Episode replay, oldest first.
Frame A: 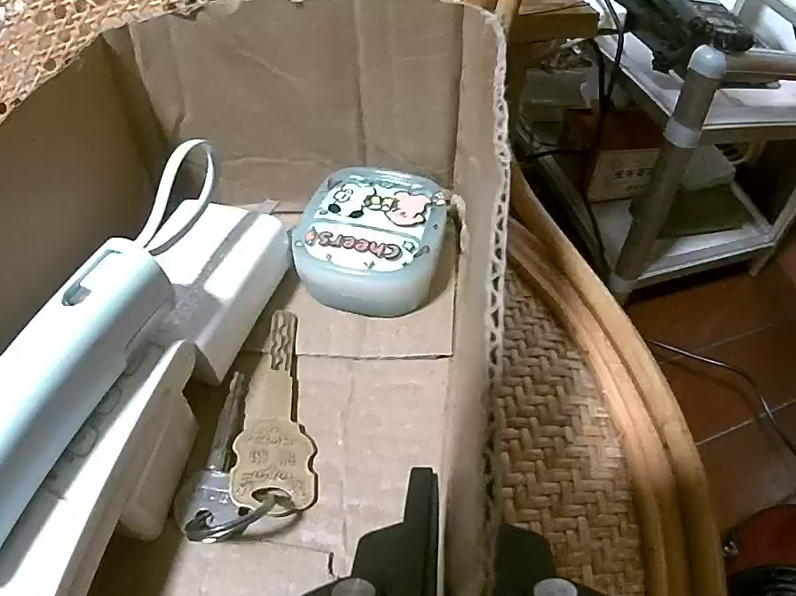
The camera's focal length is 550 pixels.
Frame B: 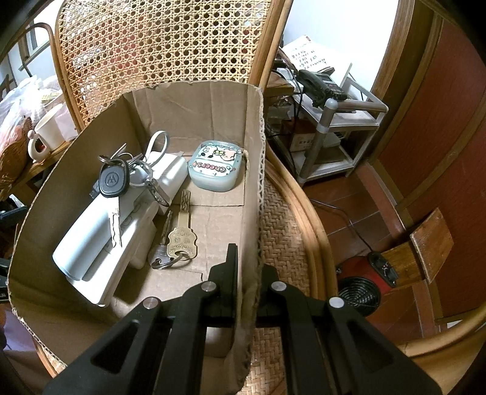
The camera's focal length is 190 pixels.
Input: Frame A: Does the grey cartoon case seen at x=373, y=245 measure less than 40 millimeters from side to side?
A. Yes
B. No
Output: B
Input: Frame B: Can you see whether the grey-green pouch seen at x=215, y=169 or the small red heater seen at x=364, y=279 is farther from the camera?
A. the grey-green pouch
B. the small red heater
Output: B
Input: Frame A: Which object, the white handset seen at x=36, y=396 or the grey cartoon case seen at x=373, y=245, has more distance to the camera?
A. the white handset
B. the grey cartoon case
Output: B
